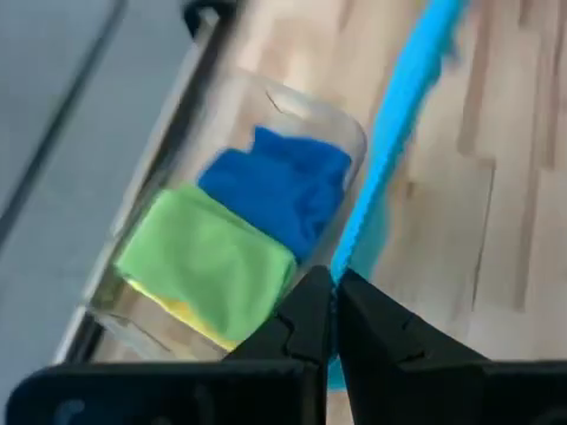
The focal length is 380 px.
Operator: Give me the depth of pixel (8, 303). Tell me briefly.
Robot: I'd estimate 1.468 metres.
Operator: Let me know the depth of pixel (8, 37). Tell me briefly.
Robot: The depth is 1.948 metres.
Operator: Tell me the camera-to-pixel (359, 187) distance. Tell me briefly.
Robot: The depth is 0.418 metres.
